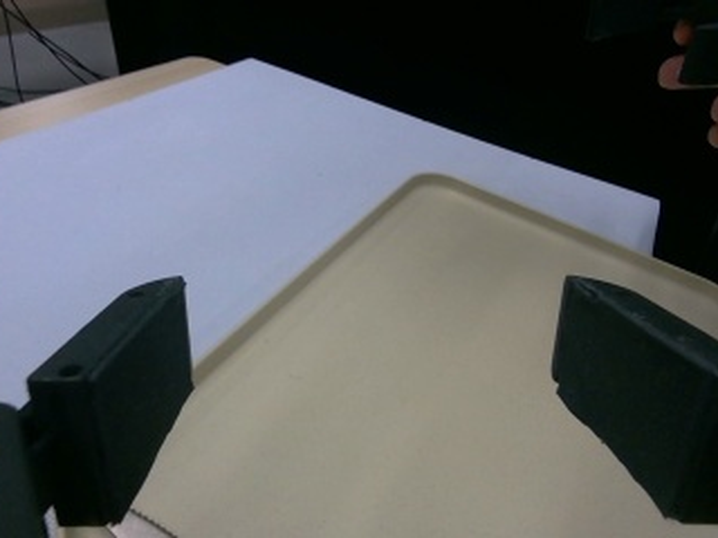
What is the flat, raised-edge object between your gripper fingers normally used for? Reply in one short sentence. It is normally used for carrying or holding items.
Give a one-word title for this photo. Tray
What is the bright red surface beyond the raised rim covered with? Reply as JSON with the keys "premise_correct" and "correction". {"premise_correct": false, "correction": "The surface beyond the rim is white or pale bluish, not bright red."}
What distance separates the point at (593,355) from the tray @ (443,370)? 20.7 centimetres
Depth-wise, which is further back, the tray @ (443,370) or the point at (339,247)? the point at (339,247)
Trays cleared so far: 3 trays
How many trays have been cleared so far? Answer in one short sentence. 3 trays have been cleared so far.
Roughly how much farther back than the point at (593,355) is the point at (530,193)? 39.1 centimetres
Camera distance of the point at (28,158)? 39.0 centimetres
